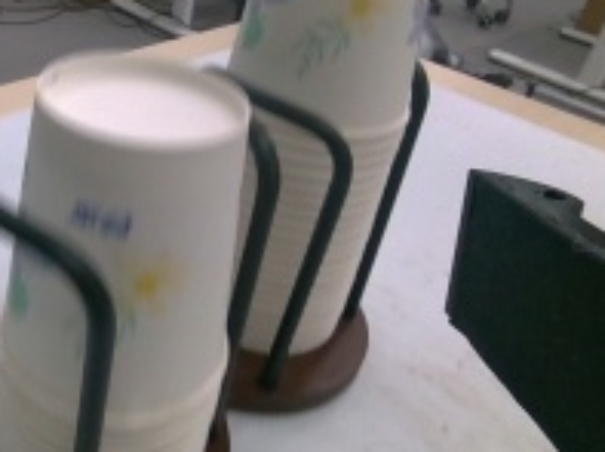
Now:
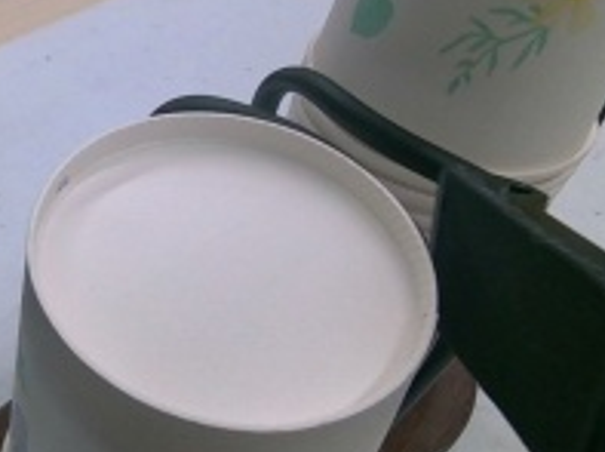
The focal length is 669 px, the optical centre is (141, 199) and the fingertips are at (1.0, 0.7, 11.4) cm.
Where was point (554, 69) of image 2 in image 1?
[357, 60]
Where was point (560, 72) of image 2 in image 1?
[361, 62]
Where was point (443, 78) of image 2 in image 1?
[295, 68]
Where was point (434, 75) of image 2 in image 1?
[290, 67]
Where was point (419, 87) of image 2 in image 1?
[283, 76]
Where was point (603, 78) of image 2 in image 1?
[392, 71]
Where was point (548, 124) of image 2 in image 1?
[361, 99]
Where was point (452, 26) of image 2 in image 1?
[296, 35]
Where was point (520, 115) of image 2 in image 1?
[343, 92]
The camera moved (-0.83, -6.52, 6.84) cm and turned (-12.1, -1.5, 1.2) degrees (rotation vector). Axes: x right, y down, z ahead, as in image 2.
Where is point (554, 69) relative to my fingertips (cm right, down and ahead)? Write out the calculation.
In image 1: (357, 60)
Lens distortion: small
Without the rotation = (357, 60) rotated by (12.1, 1.5, -1.2) degrees = (388, -104)
Disparity in y = -104 - 69 = -173 px
Pixels from centre = -104 - 199 = -303 px
Depth = (focal length * move down - pixels from centre * move ahead) / disparity = (669 * (-6.52) - (-303) * 6.84) / (-173) = (-4361.88 - (-2072.52)) / (-173) = -2289.36 / (-173) = 13.2 cm
Right of the camera = (x - centre x) * depth / focal length = (554 - 141) * 13.2 / 669 = 8.1 cm
Down from the camera = (y - centre y) * depth / focal length = (69 - 199) * 13.2 / 669 = -2.6 cm
From the fingertips = (right, down, depth) - fingertips = (8.1, -2.6, 13.2) - (1.0, 0.7, 11.4) = (7.1, -3.3, 1.8) cm
Is that point where the fingertips would close? no
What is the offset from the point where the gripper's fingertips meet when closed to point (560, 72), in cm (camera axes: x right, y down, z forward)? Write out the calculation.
In image 1: (361, 62)
Lens distortion: small
Without the rotation = (361, 62) rotated by (12.1, 1.5, -1.2) degrees = (392, -102)
Disparity in y = -102 - 72 = -174 px
Pixels from centre = -102 - 199 = -301 px
Depth = (focal length * move down - pixels from centre * move ahead) / disparity = (669 * (-6.52) - (-301) * 6.84) / (-174) = (-4361.88 - (-2058.84)) / (-174) = -2303.04 / (-174) = 13.2 cm
Right of the camera = (x - centre x) * depth / focal length = (560 - 141) * 13.2 / 669 = 8.3 cm
Down from the camera = (y - centre y) * depth / focal length = (72 - 199) * 13.2 / 669 = -2.5 cm
From the fingertips = (right, down, depth) - fingertips = (8.3, -2.5, 13.2) - (1.0, 0.7, 11.4) = (7.3, -3.2, 1.8) cm
Is that point where the fingertips would close? no
